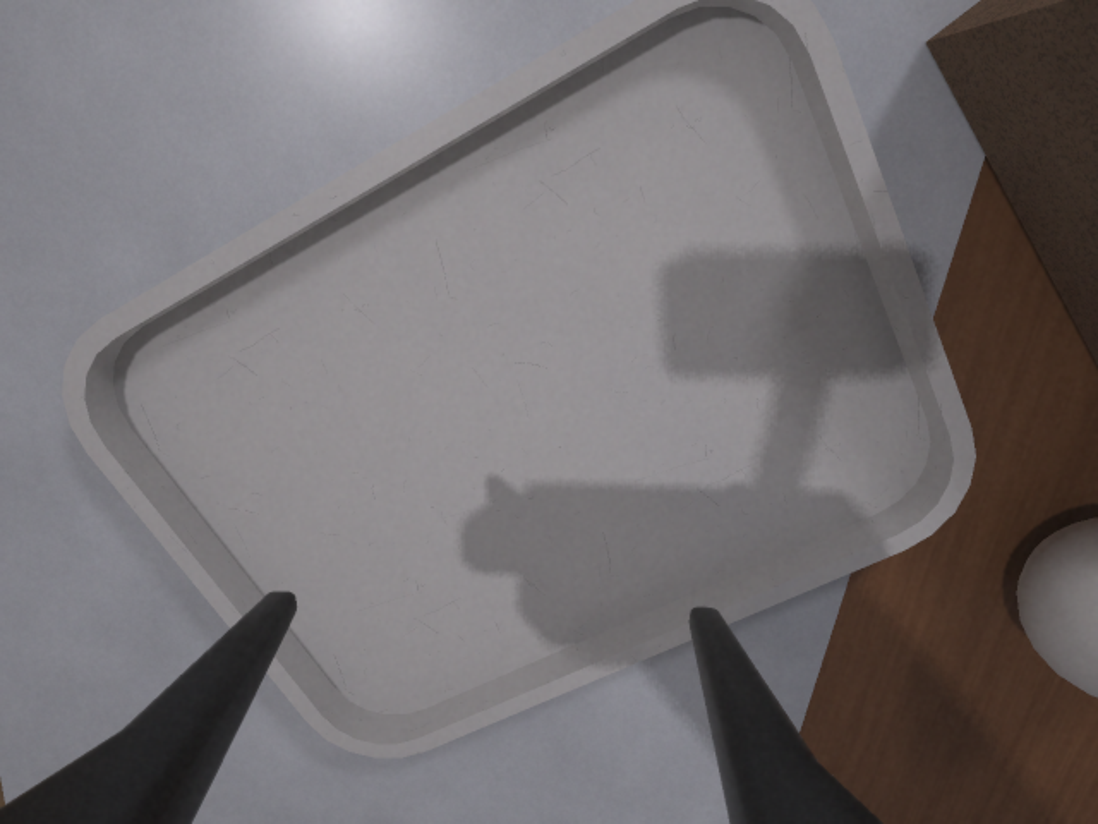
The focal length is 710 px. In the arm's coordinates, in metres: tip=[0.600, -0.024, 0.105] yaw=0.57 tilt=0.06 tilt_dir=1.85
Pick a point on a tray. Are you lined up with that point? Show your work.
Tray: pixel (544, 380)
Where the gripper would land: (520, 409)
Offset right in the image ≈ 0.007 m
Offset up in the image ≈ 0.010 m
Image right, in the arm's axes = (cos(yaw), sin(yaw)) = (cos(0.57), sin(0.57)) = (0.842, 0.540)
Image up, in the arm's axes = (-sin(yaw), cos(yaw)) = (-0.540, 0.842)
Move = offset right × image right + offset up × image up = 0.007 × (0.842, 0.540) + 0.010 × (-0.540, 0.842) = (0.000, 0.012) m
New position = tip + move = (0.600, -0.024) + (0.000, 0.012) = (0.600, -0.012) m
Length of the move = √(0.000² + 0.012²) = 0.012 m
Lined up (within 0.02 m)? 0.012 < 0.02, so yes
